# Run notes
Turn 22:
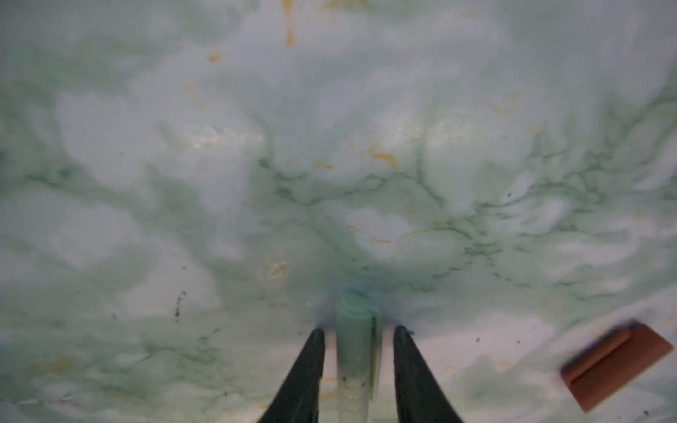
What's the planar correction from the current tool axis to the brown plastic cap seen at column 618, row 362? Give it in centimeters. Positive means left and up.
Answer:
[-10.7, -1.0]
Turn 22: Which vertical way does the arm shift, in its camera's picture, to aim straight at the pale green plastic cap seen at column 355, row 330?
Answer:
up
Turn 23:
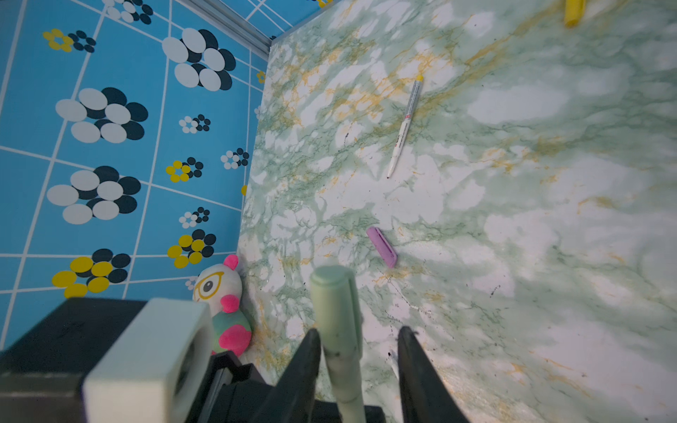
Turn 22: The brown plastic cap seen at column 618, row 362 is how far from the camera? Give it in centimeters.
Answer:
9.6
